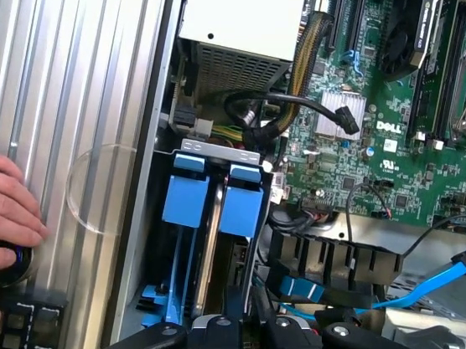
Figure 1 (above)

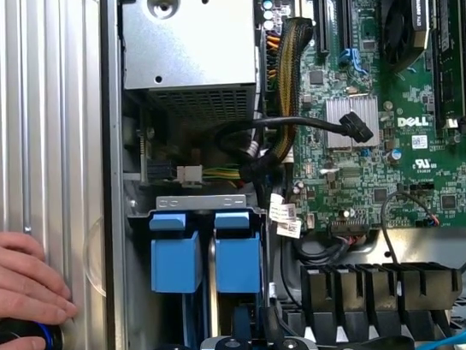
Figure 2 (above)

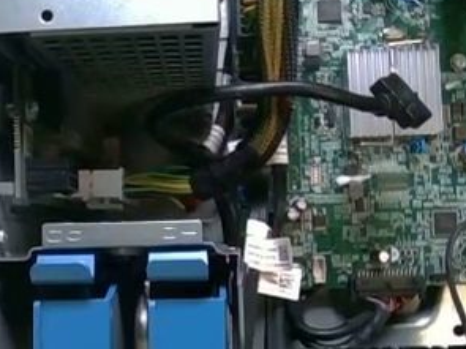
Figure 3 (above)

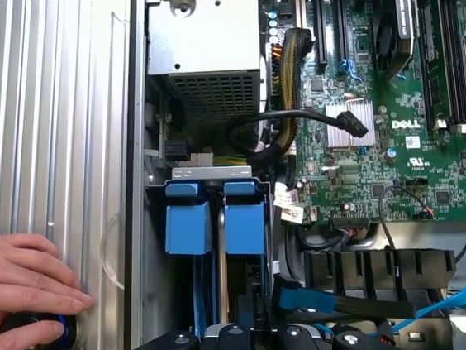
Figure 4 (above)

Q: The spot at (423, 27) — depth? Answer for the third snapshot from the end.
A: 9.2 in
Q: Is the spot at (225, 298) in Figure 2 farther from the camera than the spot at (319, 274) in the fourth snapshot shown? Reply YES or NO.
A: NO
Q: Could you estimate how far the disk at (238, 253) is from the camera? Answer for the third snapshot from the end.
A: 6.4 in
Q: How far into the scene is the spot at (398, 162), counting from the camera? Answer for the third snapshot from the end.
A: 11.7 in
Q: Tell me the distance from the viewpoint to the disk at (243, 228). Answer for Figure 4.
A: 6.9 in
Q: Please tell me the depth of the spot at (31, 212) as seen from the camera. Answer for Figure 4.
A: 14.0 in
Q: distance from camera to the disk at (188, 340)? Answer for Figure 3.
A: 6.6 in
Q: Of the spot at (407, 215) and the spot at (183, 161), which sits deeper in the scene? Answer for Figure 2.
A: the spot at (407, 215)
